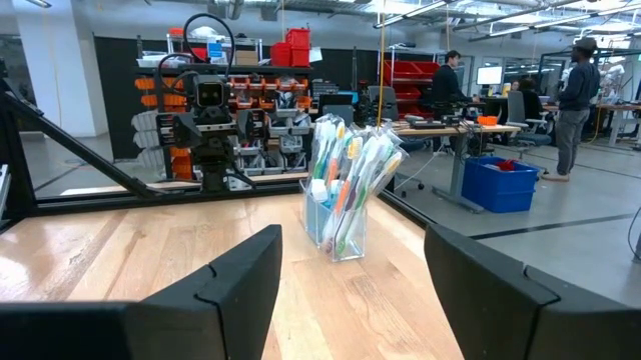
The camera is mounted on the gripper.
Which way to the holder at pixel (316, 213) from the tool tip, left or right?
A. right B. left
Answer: B
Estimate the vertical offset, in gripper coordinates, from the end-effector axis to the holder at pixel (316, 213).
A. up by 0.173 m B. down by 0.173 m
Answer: B
